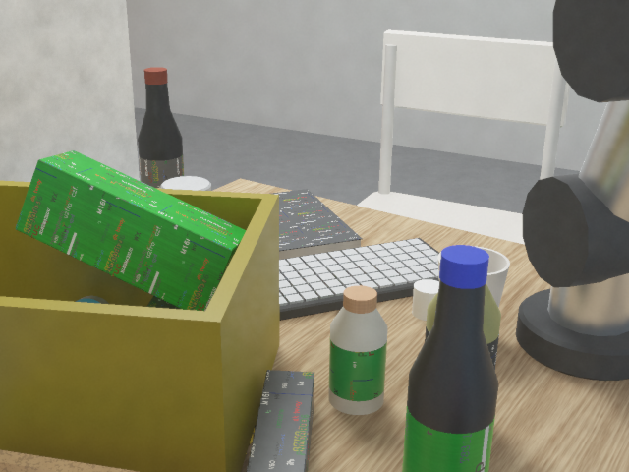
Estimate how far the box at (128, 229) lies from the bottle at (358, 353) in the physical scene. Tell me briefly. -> Around 23.3 cm.
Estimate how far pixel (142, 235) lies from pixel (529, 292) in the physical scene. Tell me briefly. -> Around 49.8 cm.
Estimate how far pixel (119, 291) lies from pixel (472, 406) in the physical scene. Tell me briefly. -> Around 44.1 cm.
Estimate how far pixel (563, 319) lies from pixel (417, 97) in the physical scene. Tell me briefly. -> Around 112.6 cm.
